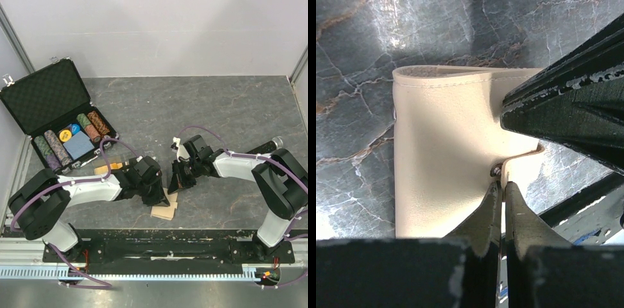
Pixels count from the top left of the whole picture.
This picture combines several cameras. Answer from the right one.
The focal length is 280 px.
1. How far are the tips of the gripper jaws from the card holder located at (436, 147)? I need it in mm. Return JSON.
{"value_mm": 46}
